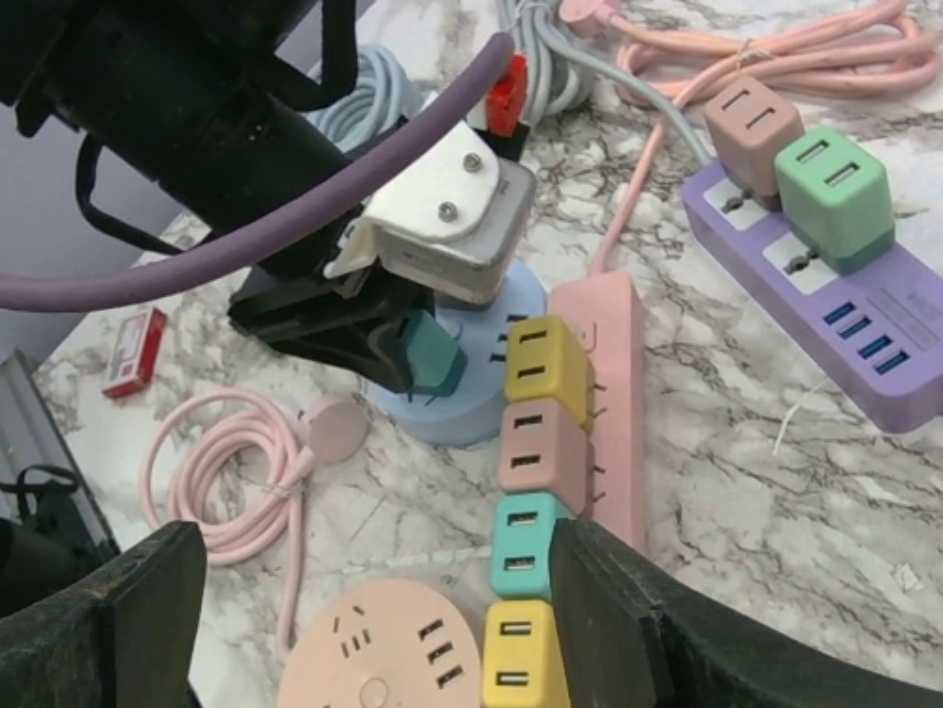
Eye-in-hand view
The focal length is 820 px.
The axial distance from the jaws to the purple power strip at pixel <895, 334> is 14.9cm.
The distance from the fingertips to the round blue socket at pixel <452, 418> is 27.0cm.
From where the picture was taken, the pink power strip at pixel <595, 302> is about 40.2cm away.
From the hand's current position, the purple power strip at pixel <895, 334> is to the right.
